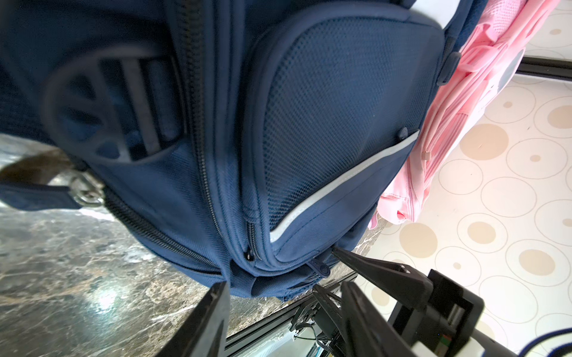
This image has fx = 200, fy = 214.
line length the surface at [435, 213] to the surface at [288, 151]: 0.74 metres
the surface at [194, 300] depth value: 0.19 metres
further back: the surface at [118, 211] or the surface at [222, 274]: the surface at [222, 274]
depth of the surface at [288, 151]: 0.10 metres
the surface at [194, 296] distance to camera: 0.18 metres
distance camera to the surface at [472, 247]: 0.58 metres
